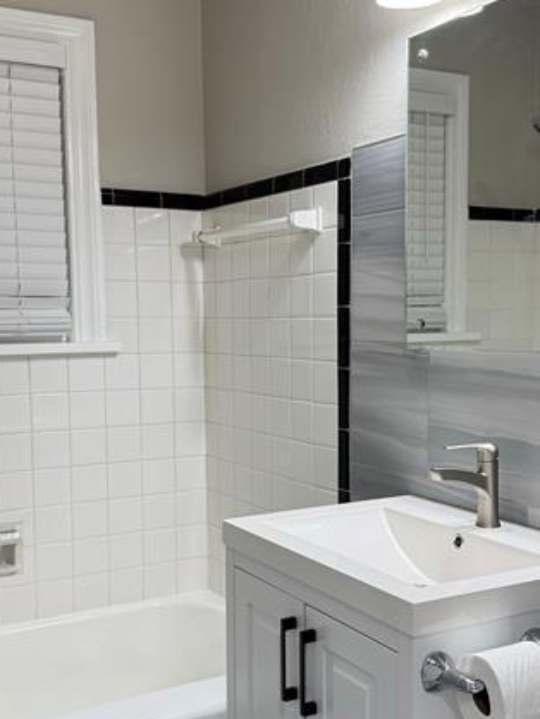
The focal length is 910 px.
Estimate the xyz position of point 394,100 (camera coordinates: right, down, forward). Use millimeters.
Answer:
(293, -607, 2158)

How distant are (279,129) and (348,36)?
0.39 metres

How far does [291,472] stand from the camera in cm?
263

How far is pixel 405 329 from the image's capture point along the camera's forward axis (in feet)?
7.04

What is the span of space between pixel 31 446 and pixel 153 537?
525 millimetres

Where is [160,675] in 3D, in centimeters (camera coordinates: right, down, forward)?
(-35, 103, 292)

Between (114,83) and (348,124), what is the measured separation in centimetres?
94

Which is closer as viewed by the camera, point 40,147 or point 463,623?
point 463,623

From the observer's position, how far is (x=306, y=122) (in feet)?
8.23

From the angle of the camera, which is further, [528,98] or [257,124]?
[257,124]

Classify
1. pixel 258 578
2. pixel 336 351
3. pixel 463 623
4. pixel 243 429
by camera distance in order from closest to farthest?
1. pixel 463 623
2. pixel 258 578
3. pixel 336 351
4. pixel 243 429

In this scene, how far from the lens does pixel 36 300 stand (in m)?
2.80

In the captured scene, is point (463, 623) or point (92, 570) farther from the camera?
point (92, 570)

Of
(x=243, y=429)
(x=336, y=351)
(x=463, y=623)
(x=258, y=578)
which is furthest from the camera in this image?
(x=243, y=429)

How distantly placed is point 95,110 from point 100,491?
1200 millimetres

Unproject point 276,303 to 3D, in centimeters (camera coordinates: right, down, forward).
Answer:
(2, -16, 266)

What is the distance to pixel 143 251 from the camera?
9.76 feet

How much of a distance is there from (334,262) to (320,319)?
0.53 feet

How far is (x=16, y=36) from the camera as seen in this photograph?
2.75 metres

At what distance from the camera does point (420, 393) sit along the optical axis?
2103 millimetres

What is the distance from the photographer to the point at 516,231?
181 centimetres

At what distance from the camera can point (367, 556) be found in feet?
6.30

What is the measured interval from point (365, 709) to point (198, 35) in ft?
7.63
